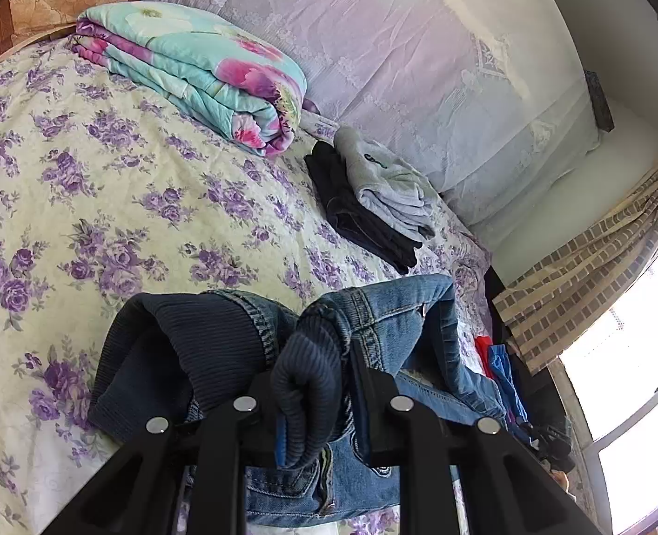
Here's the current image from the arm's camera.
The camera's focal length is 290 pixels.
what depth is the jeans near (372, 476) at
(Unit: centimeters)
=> Roughly 15.8 centimeters.
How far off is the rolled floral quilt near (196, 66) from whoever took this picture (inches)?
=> Roughly 11.7 inches.
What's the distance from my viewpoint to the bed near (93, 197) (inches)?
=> Roughly 6.1 inches.
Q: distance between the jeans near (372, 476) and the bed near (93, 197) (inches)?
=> Roughly 11.3 inches.
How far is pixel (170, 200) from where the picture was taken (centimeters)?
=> Roughly 22.1 centimeters.
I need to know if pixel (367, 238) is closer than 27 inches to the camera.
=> Yep.
